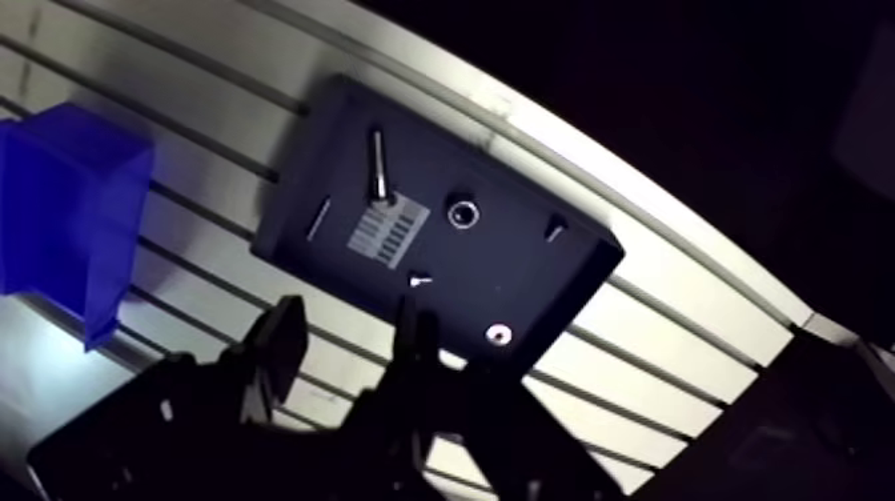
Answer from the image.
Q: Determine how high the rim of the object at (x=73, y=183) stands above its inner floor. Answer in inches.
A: 3
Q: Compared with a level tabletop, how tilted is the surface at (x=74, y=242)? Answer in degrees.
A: 2
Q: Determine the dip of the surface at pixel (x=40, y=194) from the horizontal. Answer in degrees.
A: 84
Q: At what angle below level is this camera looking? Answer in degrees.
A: 63
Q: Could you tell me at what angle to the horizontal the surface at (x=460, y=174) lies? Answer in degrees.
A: 0
